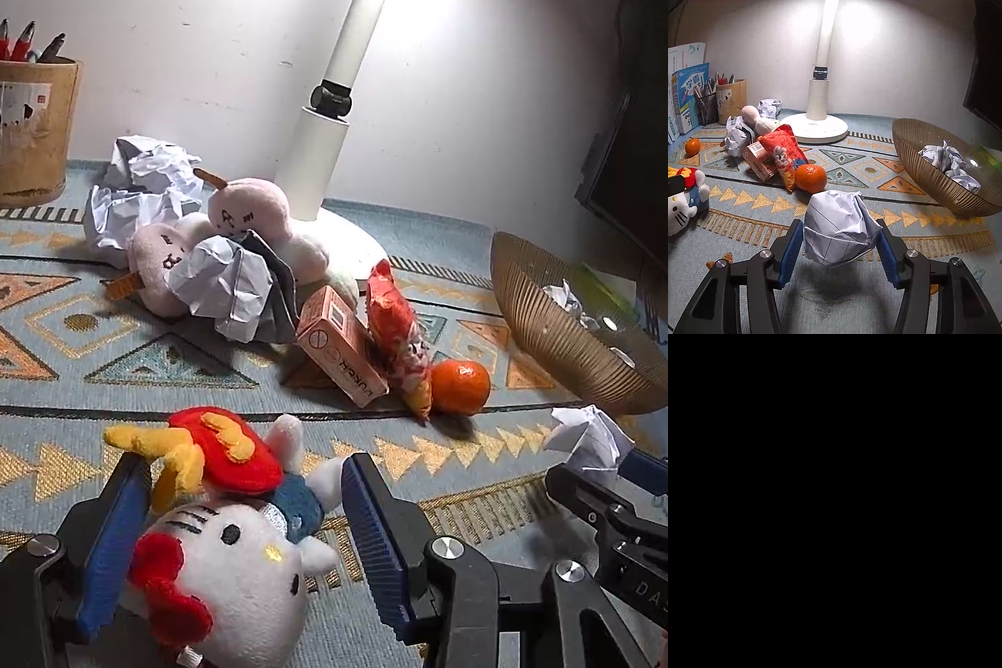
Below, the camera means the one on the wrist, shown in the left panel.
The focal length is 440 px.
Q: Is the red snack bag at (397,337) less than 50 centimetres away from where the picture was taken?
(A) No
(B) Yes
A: B
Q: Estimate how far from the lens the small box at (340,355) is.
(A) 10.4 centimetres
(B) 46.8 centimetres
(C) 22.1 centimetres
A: C
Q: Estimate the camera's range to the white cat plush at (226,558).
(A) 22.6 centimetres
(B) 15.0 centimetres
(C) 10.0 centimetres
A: C
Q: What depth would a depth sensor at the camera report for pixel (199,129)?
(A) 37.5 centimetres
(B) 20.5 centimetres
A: A
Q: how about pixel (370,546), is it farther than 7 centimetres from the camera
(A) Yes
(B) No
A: A
